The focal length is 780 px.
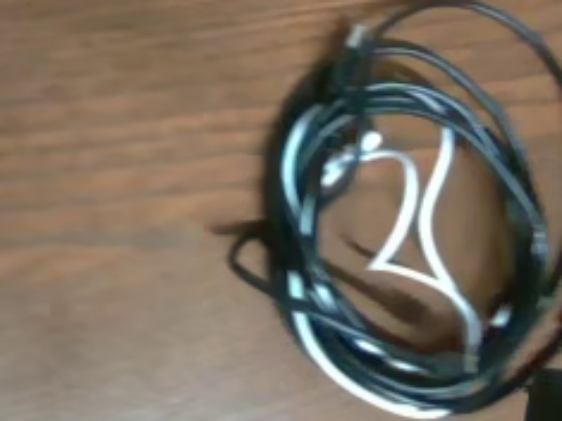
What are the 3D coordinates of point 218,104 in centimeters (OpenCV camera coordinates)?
(-2.9, -4.9, 35.2)

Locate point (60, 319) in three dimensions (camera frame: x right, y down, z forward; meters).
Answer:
(-0.092, 0.045, 0.322)

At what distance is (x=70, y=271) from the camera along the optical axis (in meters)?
0.325

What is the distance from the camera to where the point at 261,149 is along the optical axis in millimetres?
356

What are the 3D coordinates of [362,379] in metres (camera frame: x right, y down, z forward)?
(0.032, 0.069, 0.336)

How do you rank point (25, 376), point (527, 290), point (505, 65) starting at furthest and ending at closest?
point (505, 65) > point (527, 290) > point (25, 376)

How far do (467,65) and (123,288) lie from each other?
0.201 metres

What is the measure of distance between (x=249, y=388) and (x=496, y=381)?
0.112 meters

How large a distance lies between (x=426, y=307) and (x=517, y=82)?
0.124 meters

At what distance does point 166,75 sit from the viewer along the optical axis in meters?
0.346

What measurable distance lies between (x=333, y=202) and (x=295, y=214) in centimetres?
3.2

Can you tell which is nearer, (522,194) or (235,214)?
(235,214)

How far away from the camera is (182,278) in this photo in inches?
13.35

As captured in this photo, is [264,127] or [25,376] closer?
[25,376]

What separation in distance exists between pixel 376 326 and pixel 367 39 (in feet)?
0.435

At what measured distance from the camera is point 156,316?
33.4 cm

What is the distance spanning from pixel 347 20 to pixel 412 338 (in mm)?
152

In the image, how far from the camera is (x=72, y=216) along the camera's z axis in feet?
1.075

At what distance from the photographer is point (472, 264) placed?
1.250ft

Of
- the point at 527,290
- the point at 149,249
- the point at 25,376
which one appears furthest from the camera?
the point at 527,290

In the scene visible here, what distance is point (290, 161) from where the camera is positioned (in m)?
0.340

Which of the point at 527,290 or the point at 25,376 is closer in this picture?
the point at 25,376

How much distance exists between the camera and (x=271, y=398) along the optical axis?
346 mm
